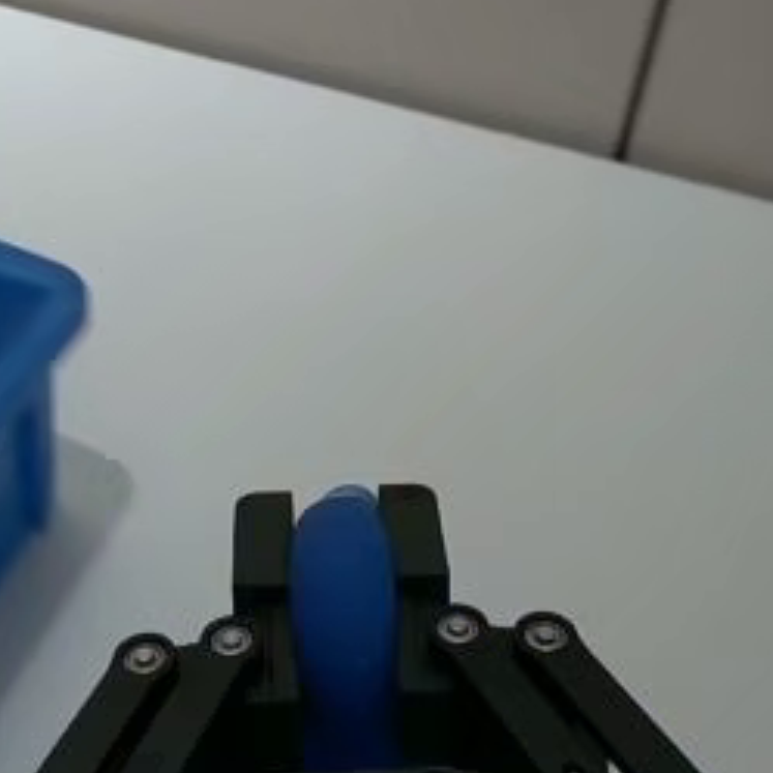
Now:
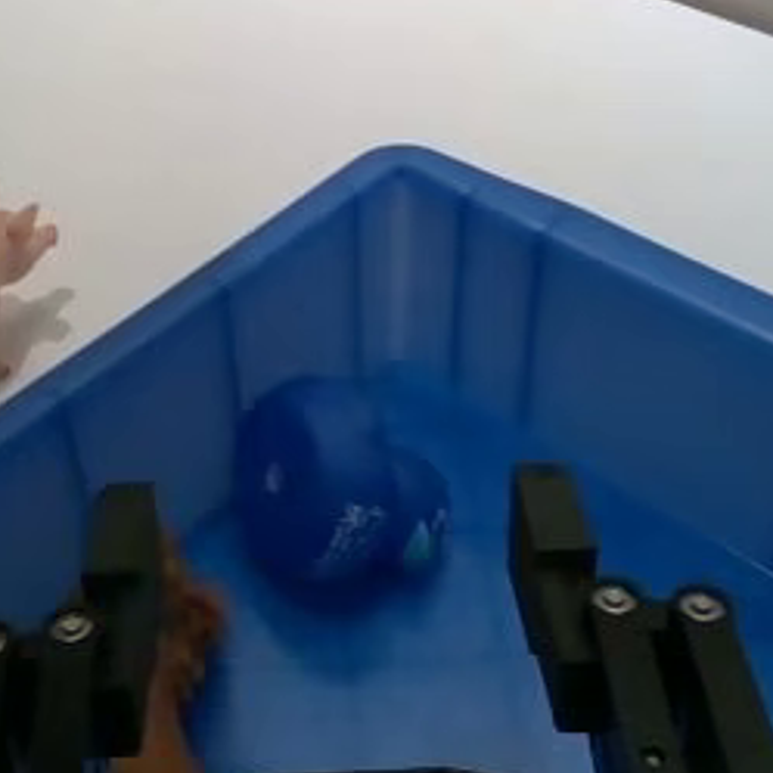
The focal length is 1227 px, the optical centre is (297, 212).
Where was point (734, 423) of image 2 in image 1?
out of view
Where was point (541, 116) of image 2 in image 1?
out of view
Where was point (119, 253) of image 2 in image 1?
out of view
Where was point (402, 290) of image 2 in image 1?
out of view
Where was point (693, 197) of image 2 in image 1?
out of view
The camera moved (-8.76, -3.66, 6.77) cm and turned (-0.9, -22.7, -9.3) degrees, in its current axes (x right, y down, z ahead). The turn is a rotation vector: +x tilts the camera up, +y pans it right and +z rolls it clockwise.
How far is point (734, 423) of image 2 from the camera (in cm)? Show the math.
In image 1: out of view, so can't triangulate
Depth by eye ≈ 27.8 cm
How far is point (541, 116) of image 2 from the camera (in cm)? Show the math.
In image 1: out of view, so can't triangulate
Depth by eye ≈ 45.6 cm
